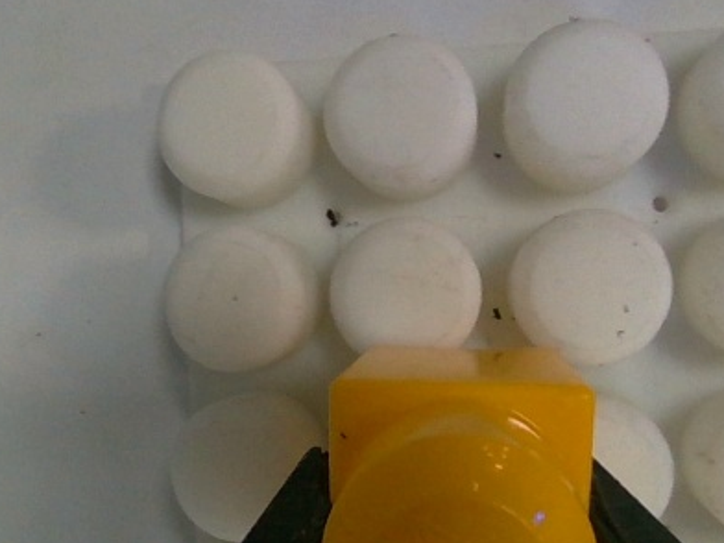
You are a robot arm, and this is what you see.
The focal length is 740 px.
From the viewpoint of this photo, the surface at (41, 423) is 6.6 inches away.
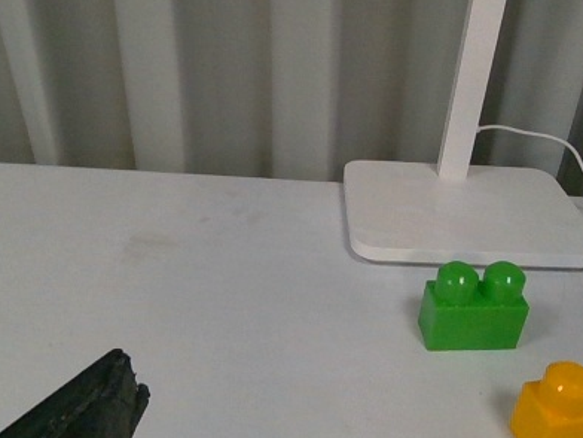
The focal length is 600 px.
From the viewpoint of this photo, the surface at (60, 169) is 24.8 inches away.
